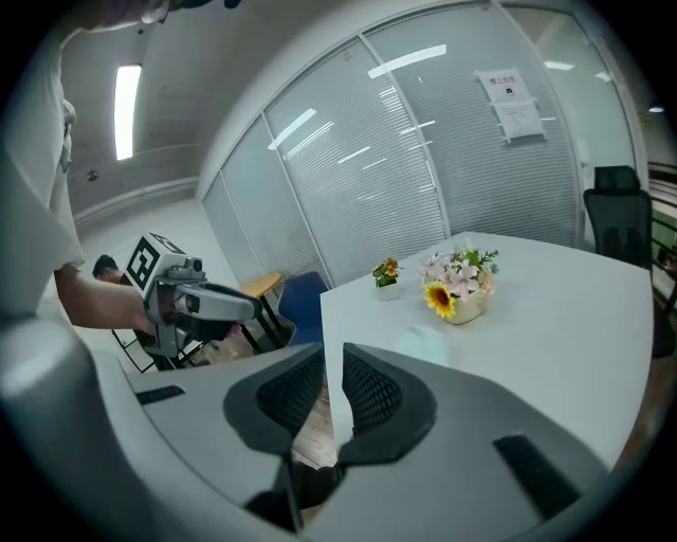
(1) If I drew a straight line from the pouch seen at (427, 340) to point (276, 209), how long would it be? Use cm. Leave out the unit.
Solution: 172.8
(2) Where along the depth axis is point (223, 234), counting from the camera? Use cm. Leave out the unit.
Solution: 242.5
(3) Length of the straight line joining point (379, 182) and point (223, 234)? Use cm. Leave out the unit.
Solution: 265.7
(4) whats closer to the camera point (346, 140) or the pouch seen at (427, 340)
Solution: pouch seen at (427, 340)
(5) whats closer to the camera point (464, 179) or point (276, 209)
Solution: point (464, 179)
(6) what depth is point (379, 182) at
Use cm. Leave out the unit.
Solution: 104.6
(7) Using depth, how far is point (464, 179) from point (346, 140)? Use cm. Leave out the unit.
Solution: 86.0
